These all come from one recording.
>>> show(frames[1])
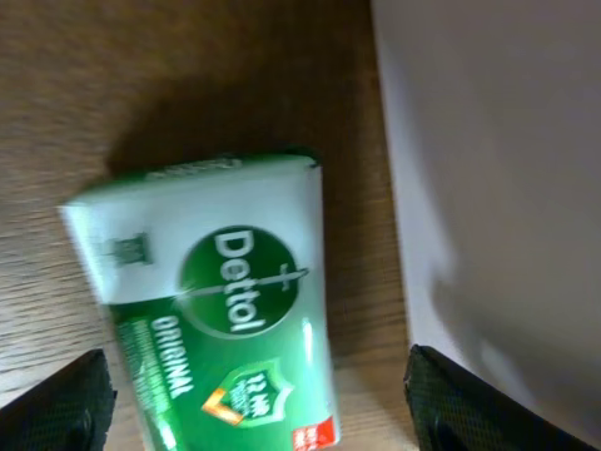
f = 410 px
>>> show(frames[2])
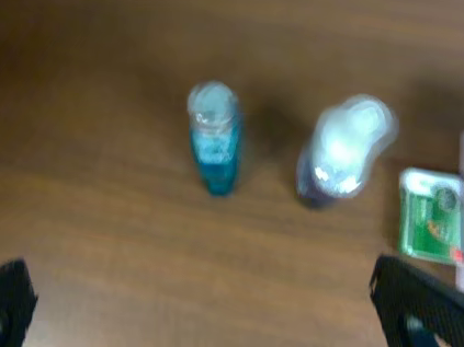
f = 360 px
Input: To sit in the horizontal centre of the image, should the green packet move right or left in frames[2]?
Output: Left.
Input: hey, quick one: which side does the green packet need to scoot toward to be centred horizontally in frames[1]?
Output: Right.
